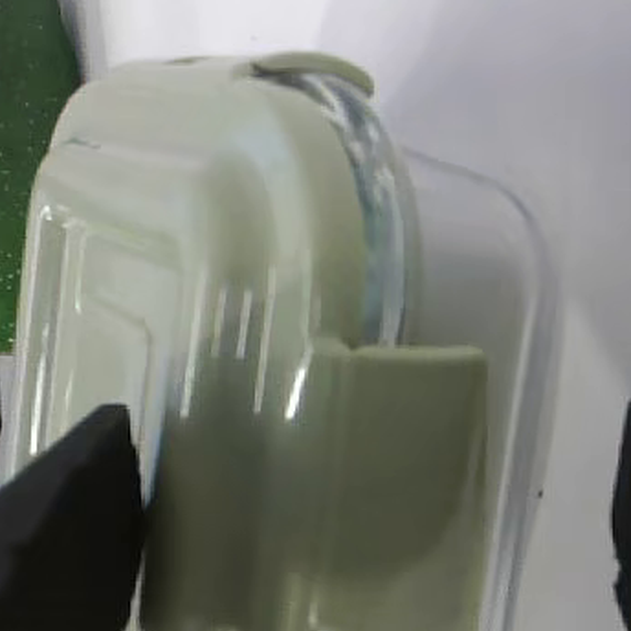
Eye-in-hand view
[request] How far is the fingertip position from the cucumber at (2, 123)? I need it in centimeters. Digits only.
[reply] 22.5
